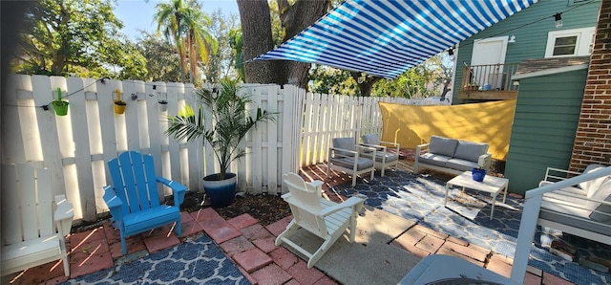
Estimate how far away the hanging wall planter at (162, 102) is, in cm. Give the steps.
Endpoints: (159, 91), (164, 111)
Actual span ≈ 28.0 cm
Apparent span = √((164 − 159)² + (111 − 91)²) = 21 px
Focal length ≈ 250 px
Distance from the camera = focal length × actual span / apparent span = 250 × 28.0 / 21 = 333.3 cm
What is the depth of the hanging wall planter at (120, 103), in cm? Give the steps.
Endpoints: (118, 89), (118, 114)
Actual span ≈ 30.1 cm
Apparent span = 114 − 89 = 25 px
Distance from the camera = focal length × actual span / apparent span = 250 × 30.1 / 25 = 301.0 cm
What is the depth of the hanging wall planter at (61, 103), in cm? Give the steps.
Endpoints: (55, 90), (67, 114)
Actual span ≈ 27.4 cm
Apparent span = √((67 − 55)² + (114 − 90)²) = 27 px
Distance from the camera = focal length × actual span / apparent span = 250 × 27.4 / 27 = 253.7 cm
